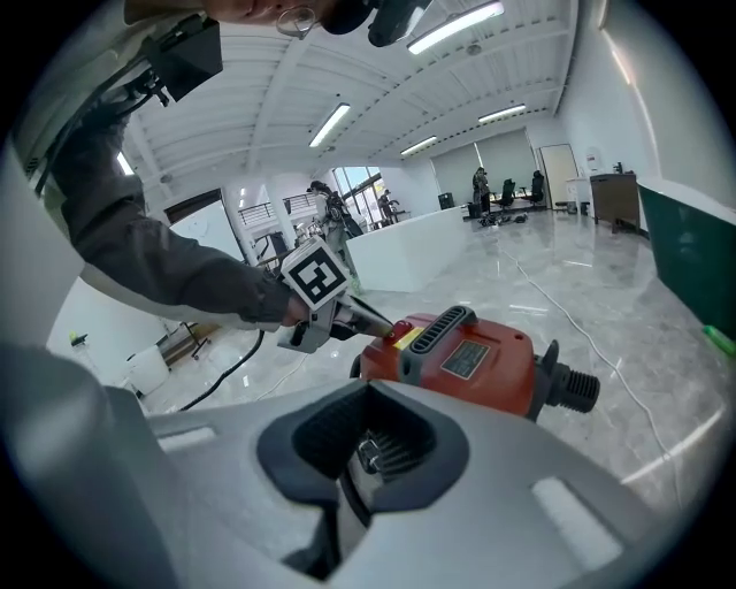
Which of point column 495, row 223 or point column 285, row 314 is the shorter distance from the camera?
point column 285, row 314

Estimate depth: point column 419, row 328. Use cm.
approx. 29.5 cm

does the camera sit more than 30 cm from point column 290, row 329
no

